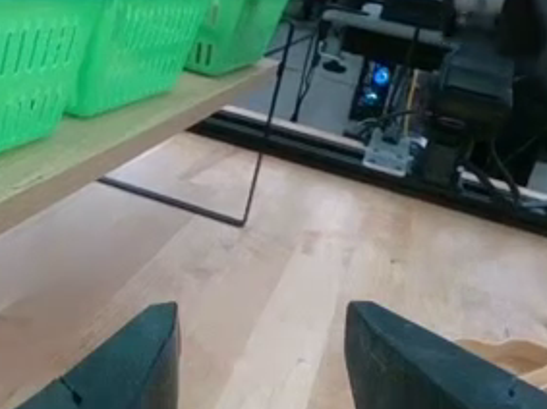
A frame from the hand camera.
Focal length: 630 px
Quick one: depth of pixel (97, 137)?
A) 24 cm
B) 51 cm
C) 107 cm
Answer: A
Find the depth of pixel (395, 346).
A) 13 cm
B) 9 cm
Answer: B
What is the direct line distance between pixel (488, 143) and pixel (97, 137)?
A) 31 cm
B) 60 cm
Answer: B
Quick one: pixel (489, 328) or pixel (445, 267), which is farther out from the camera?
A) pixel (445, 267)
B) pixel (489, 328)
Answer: A
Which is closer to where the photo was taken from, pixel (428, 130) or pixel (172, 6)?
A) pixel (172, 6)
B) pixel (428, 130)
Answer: A
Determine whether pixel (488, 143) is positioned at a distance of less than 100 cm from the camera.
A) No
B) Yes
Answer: B
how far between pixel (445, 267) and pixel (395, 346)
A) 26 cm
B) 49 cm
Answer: B
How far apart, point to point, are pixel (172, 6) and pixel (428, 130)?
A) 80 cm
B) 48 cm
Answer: B
